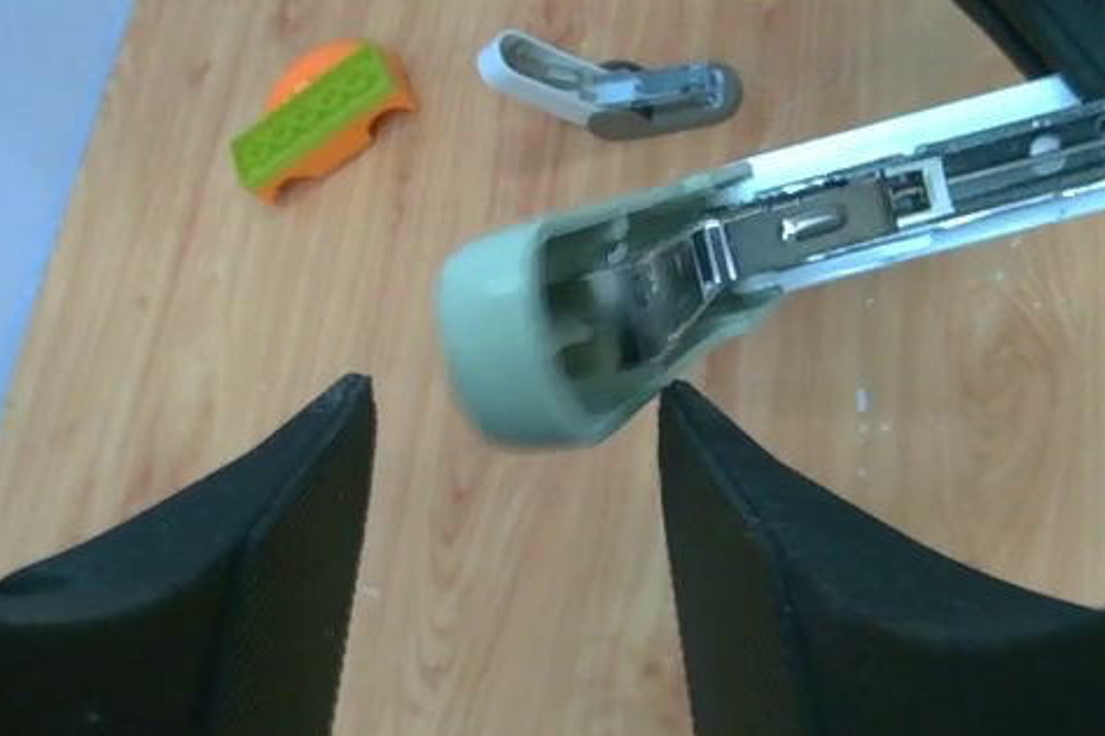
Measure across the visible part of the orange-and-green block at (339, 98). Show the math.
Physical size ≈ 10.3 cm
Edge pixels: (239, 176), (394, 56)
Size in pixels = sqrt((394 - 239)^2 + (176 - 56)^2) = 196 px
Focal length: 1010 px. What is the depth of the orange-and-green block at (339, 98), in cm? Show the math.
Distance from the camera = focal length * physical size / size in pixels = 1010 * 10.3 / 196 = 53.1 cm
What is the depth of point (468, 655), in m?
0.41
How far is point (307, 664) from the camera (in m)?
0.10
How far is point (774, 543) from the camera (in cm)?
8.5
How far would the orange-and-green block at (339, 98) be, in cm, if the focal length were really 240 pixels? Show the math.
Distance from the camera = focal length * physical size / size in pixels = 240 * 10.3 / 196 = 12.6 cm
